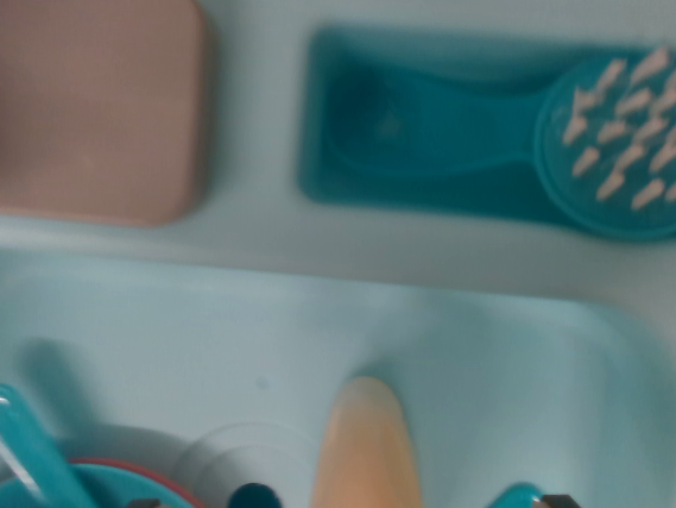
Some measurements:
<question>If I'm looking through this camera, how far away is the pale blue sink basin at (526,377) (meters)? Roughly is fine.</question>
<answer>That's 0.22 m.</answer>
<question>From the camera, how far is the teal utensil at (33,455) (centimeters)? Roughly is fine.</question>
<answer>I'd estimate 21 cm.</answer>
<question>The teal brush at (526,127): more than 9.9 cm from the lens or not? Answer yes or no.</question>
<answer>Yes.</answer>
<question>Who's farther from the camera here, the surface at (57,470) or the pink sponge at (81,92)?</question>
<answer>The farther one is the surface at (57,470).</answer>
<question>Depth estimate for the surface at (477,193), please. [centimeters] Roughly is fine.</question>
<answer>Depth: 17 cm.</answer>
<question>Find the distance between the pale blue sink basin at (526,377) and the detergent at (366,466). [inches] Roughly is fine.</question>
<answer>~3 in</answer>
